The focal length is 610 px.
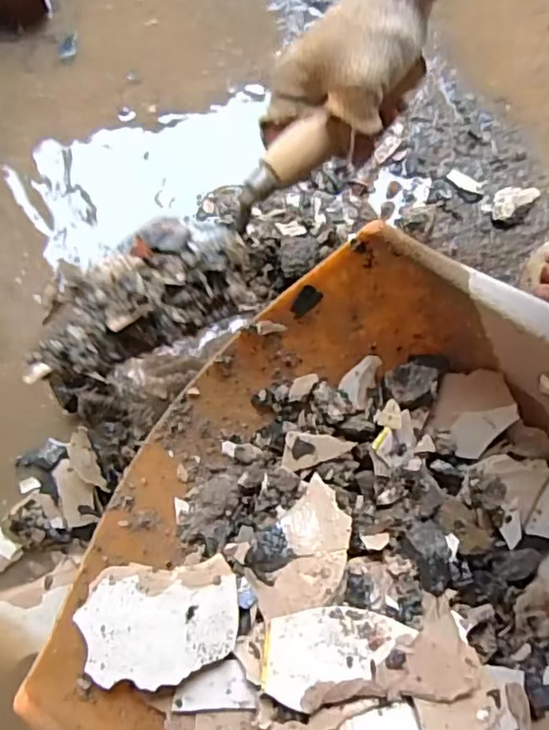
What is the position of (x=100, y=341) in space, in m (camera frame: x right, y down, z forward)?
(-0.117, -0.014, 0.394)

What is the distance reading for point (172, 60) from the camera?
635 mm

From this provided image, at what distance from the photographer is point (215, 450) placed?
15.91 inches

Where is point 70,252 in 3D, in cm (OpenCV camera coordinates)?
(-19.6, -10.5, 57.1)

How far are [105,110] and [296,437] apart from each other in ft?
1.36

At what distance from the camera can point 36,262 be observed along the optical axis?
0.56m

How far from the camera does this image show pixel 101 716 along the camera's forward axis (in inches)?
12.07

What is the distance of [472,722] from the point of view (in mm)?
351

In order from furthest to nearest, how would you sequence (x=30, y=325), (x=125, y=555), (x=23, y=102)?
(x=23, y=102)
(x=30, y=325)
(x=125, y=555)

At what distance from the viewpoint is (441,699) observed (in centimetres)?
35.1

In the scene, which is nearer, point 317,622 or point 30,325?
point 317,622

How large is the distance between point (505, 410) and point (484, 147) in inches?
12.11

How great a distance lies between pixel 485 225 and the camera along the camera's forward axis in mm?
589

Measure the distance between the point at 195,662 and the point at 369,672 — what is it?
101mm

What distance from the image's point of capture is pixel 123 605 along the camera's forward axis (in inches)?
12.93

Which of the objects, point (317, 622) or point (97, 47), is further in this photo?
point (97, 47)

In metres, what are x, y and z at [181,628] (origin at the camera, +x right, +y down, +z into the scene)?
(-0.056, 0.154, 0.342)

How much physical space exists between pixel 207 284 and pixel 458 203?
297 mm

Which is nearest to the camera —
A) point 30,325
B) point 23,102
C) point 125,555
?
point 125,555

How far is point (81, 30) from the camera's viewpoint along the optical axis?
628mm

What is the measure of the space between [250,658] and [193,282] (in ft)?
0.79

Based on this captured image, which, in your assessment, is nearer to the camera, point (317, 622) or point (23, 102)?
point (317, 622)

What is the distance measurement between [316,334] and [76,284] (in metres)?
0.17
